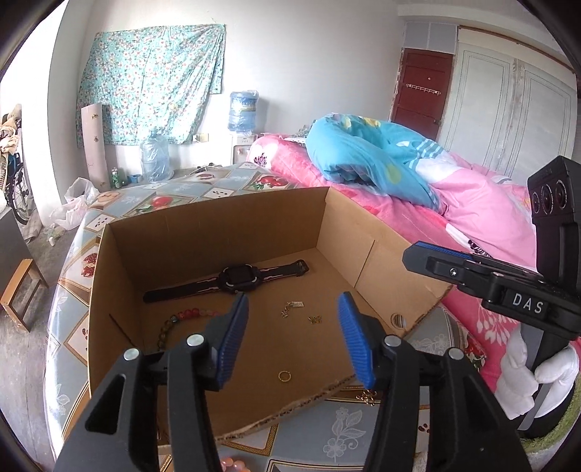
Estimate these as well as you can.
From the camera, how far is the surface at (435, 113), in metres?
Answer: It's 1.944 m away.
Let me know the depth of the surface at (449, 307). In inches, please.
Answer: Approximately 11.3 in.
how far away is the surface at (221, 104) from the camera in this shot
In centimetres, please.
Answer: I'd estimate 165.2 cm.
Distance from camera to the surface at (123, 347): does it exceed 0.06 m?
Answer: yes
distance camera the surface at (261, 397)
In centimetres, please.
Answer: I'd say 17.6 cm.
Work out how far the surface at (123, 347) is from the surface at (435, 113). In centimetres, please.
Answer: Around 311.0 cm.
